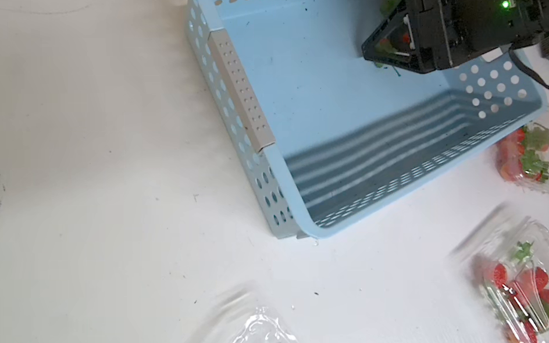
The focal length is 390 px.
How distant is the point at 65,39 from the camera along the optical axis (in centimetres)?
30.4

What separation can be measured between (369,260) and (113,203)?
214 millimetres

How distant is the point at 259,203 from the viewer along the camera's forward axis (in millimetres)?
322

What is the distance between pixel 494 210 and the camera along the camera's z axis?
1.347 ft

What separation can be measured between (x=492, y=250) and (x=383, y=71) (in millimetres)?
207

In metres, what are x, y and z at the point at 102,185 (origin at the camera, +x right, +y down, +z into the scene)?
(-0.123, 0.009, 0.286)

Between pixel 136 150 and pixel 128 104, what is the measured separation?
36 mm

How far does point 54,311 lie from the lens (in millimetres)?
257

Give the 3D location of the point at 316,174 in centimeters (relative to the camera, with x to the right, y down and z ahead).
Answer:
(3.8, 0.2, 34.6)

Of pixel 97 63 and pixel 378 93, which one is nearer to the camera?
pixel 97 63

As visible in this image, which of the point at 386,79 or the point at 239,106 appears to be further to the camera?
the point at 386,79

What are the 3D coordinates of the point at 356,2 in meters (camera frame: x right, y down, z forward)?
(0.090, -0.173, 0.418)

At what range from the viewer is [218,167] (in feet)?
1.043

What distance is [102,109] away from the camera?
0.984 feet

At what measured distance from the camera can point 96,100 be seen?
0.300 m

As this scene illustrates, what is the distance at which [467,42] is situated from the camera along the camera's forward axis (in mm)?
321

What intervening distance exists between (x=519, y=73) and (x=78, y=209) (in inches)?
15.84

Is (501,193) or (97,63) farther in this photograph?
(501,193)

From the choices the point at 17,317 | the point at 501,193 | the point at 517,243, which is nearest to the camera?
the point at 17,317

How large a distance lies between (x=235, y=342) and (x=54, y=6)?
0.911ft

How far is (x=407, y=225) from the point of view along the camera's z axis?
367 millimetres

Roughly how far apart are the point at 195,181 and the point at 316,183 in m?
0.105

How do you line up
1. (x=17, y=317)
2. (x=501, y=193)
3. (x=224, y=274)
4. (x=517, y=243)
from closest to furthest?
(x=17, y=317)
(x=224, y=274)
(x=517, y=243)
(x=501, y=193)
